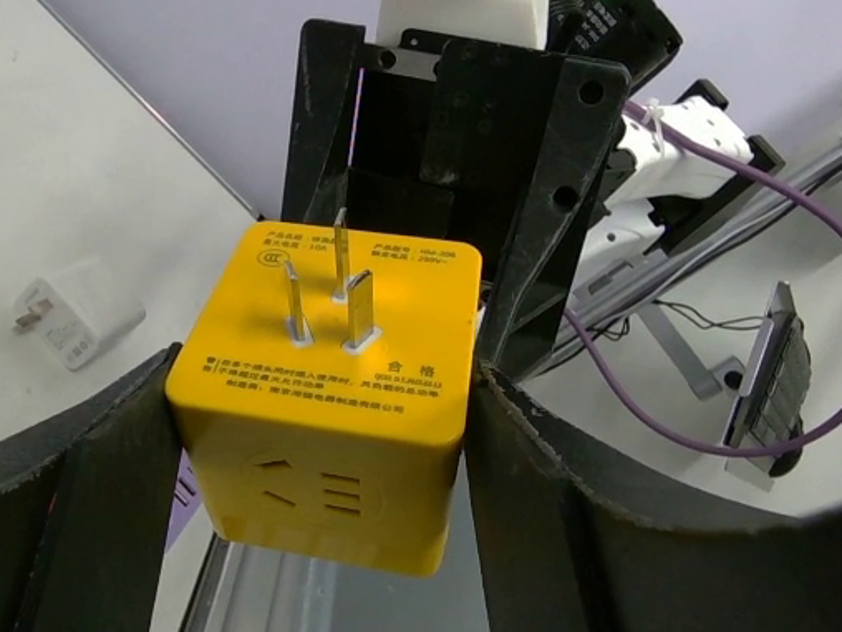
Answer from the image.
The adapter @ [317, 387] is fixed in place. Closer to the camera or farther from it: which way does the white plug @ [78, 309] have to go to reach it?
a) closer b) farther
a)
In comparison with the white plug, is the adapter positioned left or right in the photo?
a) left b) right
b)
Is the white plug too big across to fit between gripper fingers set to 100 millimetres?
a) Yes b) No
b)
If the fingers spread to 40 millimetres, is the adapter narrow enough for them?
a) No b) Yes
a)
